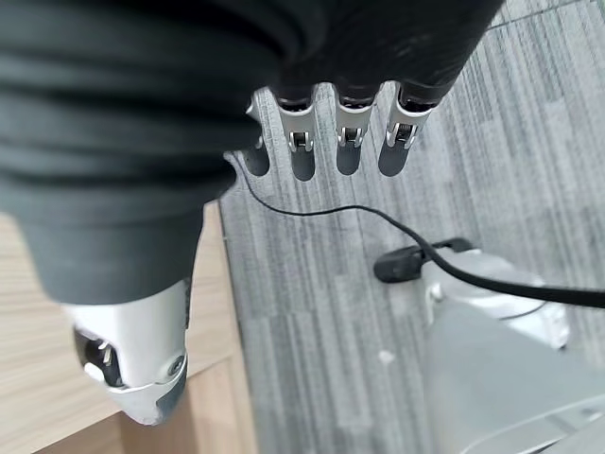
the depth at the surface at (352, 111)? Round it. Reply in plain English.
The distance from the camera to the surface at (352, 111) comes out to 0.13 m.
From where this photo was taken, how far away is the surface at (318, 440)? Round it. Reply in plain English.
The distance from the camera to the surface at (318, 440) comes out to 0.65 m.
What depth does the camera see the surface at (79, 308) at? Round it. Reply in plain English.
The surface at (79, 308) lies at roughly 0.06 m from the camera.
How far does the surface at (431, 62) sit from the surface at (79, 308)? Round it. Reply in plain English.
The vector from the surface at (79, 308) to the surface at (431, 62) has a length of 0.10 m.
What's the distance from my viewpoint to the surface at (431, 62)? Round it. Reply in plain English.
The surface at (431, 62) has a depth from the camera of 0.07 m.
